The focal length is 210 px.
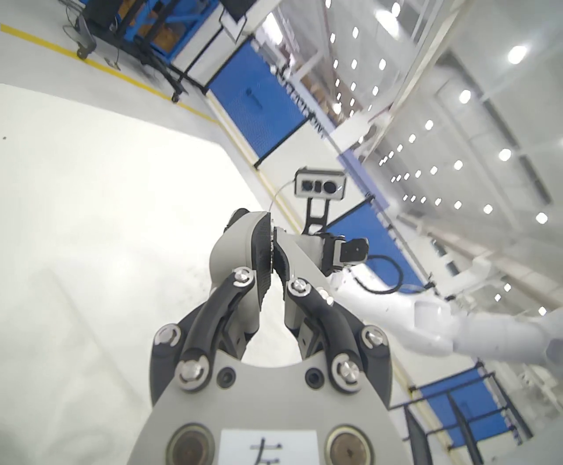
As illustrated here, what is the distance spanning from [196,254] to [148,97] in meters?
2.182

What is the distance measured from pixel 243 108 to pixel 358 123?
3704 mm

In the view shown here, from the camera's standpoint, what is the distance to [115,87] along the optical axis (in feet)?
5.023

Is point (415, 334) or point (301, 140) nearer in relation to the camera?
point (415, 334)

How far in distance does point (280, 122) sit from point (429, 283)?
122.48 inches

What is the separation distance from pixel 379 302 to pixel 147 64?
120.66 inches

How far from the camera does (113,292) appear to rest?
0.228 meters

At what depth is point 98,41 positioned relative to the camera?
1640mm

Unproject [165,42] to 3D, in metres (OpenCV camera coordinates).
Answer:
(-1.261, -2.202, 2.293)

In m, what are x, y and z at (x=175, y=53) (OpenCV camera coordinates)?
(-1.199, -2.176, 2.422)

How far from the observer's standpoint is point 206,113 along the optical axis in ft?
9.128

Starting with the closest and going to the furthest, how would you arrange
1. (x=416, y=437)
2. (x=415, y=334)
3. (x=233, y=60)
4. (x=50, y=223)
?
(x=50, y=223)
(x=415, y=334)
(x=416, y=437)
(x=233, y=60)

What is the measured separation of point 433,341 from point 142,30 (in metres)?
3.343

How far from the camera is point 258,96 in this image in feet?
9.653

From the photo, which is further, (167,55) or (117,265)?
(167,55)

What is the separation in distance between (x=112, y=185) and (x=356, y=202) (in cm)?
301.6

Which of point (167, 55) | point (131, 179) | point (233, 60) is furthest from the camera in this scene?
point (233, 60)

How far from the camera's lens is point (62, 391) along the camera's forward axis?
15.4 cm

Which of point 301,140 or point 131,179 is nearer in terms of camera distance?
point 131,179

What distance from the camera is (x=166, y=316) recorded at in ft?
0.866

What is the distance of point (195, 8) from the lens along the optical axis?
213.6cm

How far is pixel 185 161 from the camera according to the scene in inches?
19.17

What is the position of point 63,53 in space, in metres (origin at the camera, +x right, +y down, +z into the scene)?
(-1.437, -1.220, 1.254)
